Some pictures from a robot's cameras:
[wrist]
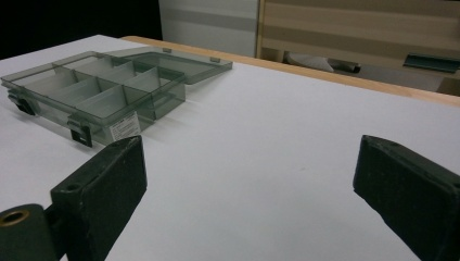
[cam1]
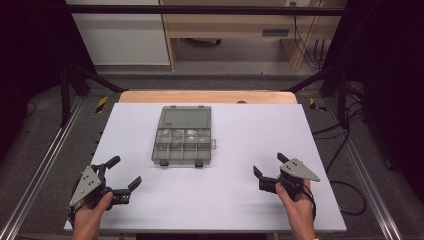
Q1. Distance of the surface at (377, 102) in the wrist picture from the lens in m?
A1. 0.332 m.

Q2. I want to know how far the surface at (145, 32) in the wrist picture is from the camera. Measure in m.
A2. 1.443 m.

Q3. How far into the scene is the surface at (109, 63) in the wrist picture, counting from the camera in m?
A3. 0.363 m.

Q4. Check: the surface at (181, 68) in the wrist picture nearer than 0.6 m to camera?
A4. Yes.

